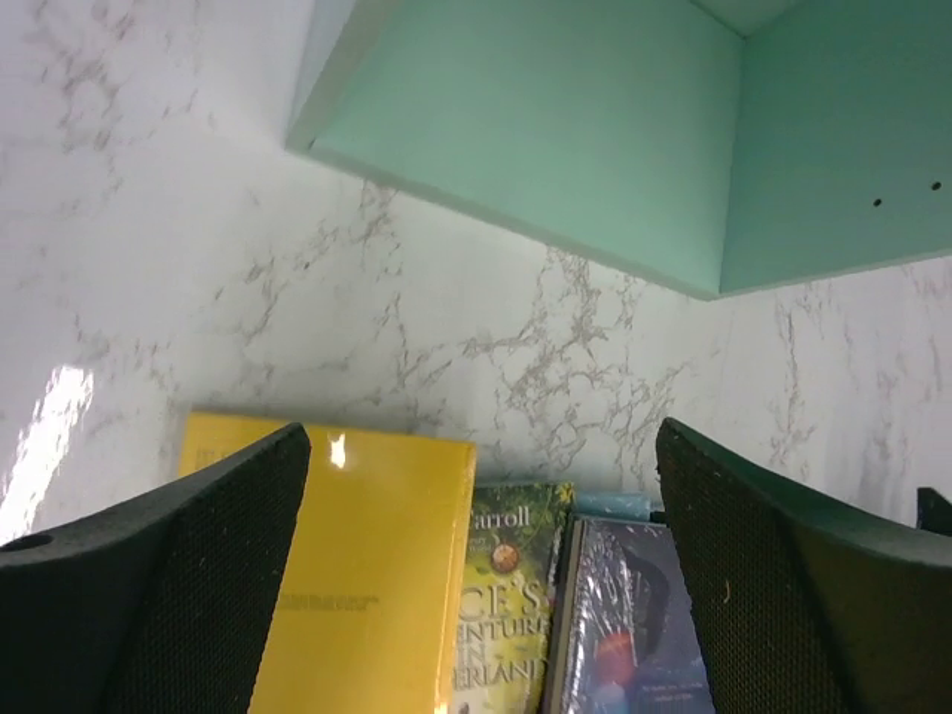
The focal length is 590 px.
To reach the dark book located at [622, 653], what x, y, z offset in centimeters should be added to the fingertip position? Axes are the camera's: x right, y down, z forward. [8.1, 15.1, 18.4]
